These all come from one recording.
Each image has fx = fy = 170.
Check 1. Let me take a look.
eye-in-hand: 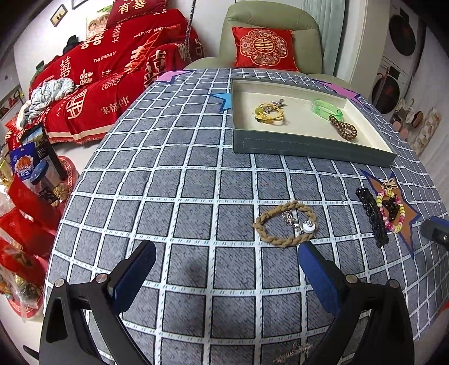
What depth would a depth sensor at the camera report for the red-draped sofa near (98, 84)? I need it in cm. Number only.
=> 80.0
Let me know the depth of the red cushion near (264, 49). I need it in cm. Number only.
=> 78.7
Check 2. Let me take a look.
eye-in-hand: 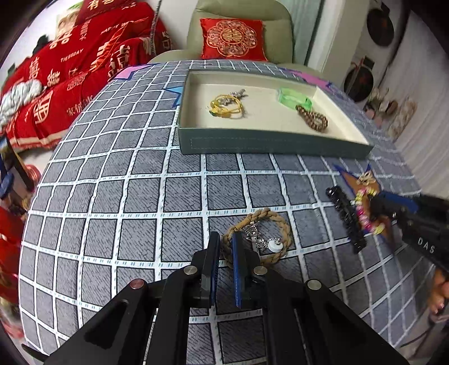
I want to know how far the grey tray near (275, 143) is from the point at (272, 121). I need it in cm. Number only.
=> 7.3
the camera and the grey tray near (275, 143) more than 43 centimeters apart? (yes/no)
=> no
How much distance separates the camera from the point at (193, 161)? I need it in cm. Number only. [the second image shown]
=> 17.7
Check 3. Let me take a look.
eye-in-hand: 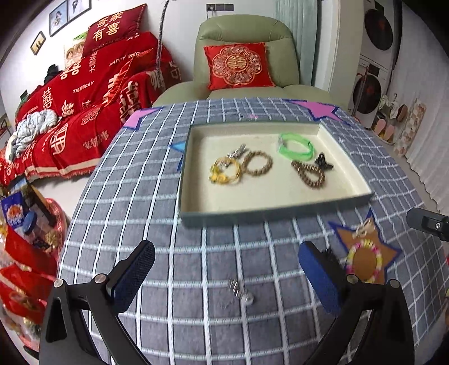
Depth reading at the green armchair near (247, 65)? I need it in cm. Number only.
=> 85.5
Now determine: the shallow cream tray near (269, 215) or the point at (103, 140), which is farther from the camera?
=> point at (103, 140)
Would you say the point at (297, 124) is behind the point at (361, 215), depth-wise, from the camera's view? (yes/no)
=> yes
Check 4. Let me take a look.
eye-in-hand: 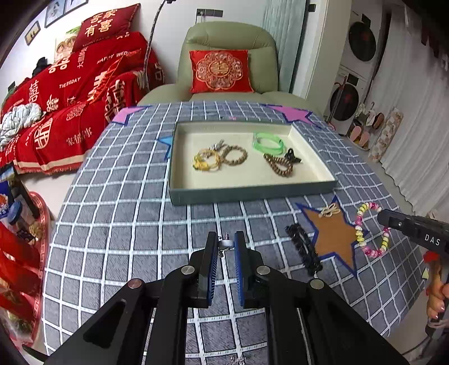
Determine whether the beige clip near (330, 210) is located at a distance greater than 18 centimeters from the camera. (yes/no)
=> yes
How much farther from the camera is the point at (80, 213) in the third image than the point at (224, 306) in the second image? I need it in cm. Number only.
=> 11.9
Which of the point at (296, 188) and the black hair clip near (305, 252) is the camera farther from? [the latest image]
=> point at (296, 188)
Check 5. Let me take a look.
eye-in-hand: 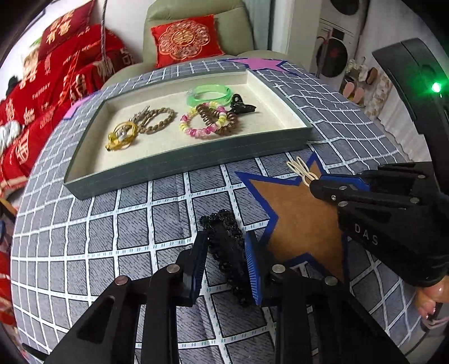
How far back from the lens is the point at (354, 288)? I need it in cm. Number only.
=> 10.6
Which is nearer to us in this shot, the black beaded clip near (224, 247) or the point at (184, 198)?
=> black beaded clip near (224, 247)
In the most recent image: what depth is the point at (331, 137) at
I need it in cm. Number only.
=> 21.3
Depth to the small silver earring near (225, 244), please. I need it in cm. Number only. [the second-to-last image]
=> 12.4
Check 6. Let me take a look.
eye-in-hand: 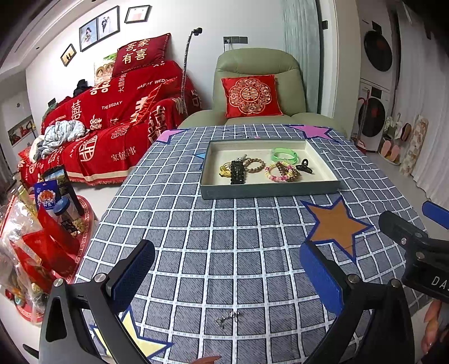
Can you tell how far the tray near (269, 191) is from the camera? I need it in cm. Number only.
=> 32.2
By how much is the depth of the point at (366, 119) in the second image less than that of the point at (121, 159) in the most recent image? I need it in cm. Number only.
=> 78.5
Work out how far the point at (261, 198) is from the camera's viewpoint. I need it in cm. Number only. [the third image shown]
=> 23.9
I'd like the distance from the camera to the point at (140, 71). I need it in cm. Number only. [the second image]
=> 34.9
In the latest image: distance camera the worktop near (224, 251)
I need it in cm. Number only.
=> 24.7
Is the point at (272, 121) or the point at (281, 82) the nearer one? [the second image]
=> point at (272, 121)
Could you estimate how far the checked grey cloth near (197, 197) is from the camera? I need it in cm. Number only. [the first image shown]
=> 17.3
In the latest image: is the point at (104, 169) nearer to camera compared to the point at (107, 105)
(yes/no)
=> yes
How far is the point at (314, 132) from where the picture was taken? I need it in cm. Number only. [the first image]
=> 24.4
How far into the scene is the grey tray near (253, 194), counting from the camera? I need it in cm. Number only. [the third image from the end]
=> 25.2
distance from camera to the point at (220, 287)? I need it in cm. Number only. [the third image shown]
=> 16.6
